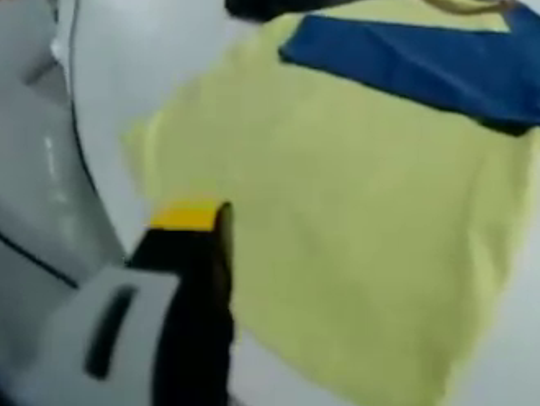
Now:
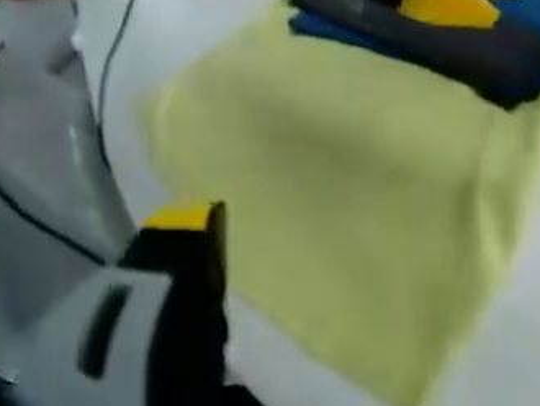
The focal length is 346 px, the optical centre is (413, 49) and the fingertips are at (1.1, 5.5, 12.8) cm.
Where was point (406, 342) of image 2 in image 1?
[406, 366]
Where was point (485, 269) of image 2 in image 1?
[478, 295]
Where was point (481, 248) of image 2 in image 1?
[475, 276]
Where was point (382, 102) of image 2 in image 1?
[373, 133]
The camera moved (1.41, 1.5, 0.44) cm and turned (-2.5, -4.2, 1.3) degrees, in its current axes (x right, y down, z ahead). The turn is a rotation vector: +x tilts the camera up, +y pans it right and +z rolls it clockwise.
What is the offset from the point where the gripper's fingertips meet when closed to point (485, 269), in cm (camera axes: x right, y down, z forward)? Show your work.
Match in image 1: (478, 295)
Lens distortion: too large to triangulate
Depth ≈ 16.5 cm
Right of the camera ≈ 4.1 cm
Down from the camera ≈ 12.5 cm
From the fingertips = (right, down, depth) - fingertips = (4.1, 12.5, 16.5) - (1.1, 5.5, 12.8) = (3.0, 7.0, 3.7) cm
Would the fingertips close on that exact spot? no
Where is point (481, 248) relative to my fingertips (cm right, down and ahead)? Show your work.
Match in image 1: (475, 276)
Lens distortion: too large to triangulate
Depth ≈ 17.5 cm
Right of the camera ≈ 4.0 cm
Down from the camera ≈ 11.5 cm
From the fingertips = (right, down, depth) - fingertips = (4.0, 11.5, 17.5) - (1.1, 5.5, 12.8) = (2.9, 6.0, 4.7) cm
Would the fingertips close on that exact spot? no
